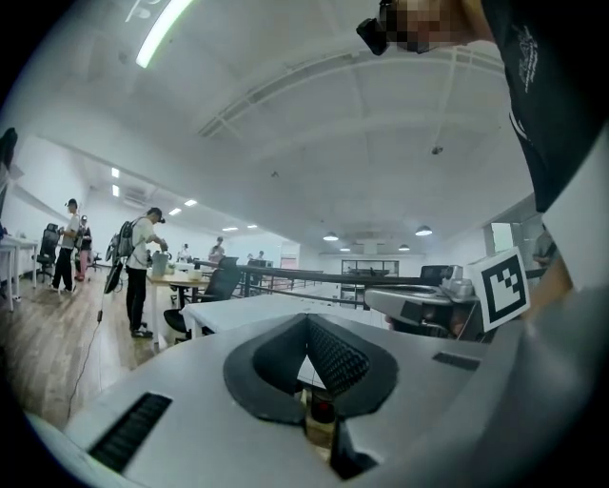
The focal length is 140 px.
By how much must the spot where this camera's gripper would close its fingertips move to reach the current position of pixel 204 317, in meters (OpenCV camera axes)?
(-0.538, 0.337, 0.500)

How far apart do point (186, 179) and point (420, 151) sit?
4.723 metres

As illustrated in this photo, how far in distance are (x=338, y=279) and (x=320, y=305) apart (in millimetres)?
279

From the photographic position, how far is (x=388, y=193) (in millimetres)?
3774

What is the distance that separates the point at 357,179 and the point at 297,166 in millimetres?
1610

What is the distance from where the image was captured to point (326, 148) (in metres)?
2.746

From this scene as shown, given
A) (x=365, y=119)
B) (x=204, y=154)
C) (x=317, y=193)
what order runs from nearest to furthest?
(x=365, y=119) < (x=204, y=154) < (x=317, y=193)

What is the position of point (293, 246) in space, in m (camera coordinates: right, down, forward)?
(-0.472, 0.128, 5.535)

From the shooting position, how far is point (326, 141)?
2587 mm

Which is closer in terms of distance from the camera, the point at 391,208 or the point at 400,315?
the point at 400,315

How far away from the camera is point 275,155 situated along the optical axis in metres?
3.033

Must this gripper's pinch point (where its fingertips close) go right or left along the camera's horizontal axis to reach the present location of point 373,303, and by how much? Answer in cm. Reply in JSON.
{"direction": "right", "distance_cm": 8.0}

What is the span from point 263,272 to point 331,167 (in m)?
2.983

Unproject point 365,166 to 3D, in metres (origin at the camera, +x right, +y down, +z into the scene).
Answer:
(1.442, -1.844, 3.073)

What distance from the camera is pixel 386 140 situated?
2.294 meters

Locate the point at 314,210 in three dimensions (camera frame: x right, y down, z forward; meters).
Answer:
(0.324, -1.222, 5.248)

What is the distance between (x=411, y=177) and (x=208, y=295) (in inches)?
181.23

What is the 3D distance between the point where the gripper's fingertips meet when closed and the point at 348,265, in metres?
6.031

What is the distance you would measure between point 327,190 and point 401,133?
2410mm

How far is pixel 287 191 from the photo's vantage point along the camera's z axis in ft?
14.204

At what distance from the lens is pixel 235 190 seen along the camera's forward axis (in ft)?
10.124

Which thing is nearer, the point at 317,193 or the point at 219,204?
the point at 219,204

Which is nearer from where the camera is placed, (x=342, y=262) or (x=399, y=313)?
(x=399, y=313)

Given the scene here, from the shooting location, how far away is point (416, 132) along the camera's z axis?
191.7 centimetres

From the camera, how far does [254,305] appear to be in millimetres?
982

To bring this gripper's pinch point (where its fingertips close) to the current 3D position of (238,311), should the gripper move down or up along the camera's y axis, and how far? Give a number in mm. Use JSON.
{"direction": "down", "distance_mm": 374}

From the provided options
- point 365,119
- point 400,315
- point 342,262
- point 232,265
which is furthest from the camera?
point 342,262
